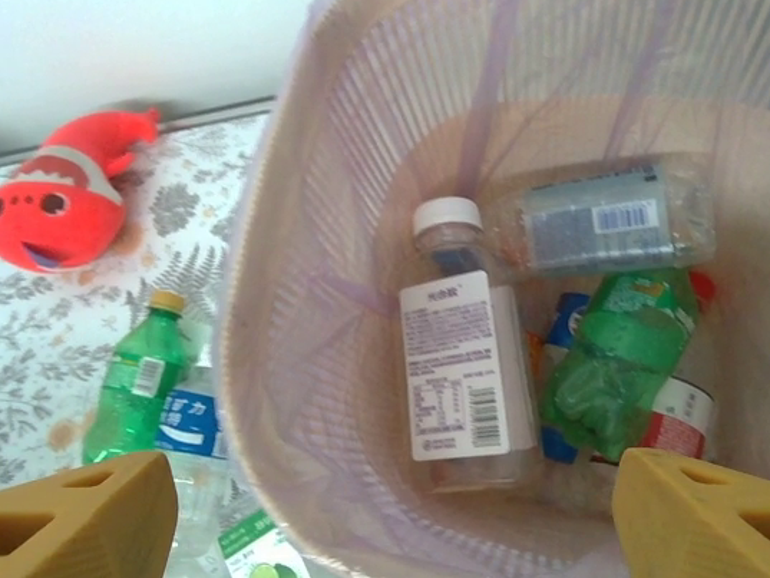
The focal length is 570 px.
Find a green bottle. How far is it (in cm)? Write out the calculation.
Location: (637, 327)
Opposite edges: (577, 332), (669, 376)
Span in pixels = √((669 − 577)² + (376 − 332)²) = 102 px
True span ≈ 5.9 cm
Depth = focal length × true span ÷ span in pixels = 570 × 5.9 ÷ 102 = 33.0 cm
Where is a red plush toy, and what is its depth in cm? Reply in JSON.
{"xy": [56, 212], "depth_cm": 52.4}
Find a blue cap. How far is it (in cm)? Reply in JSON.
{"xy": [564, 456], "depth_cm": 37.6}
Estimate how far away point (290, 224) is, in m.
0.22
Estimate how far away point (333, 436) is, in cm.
23.0
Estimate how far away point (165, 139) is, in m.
0.64
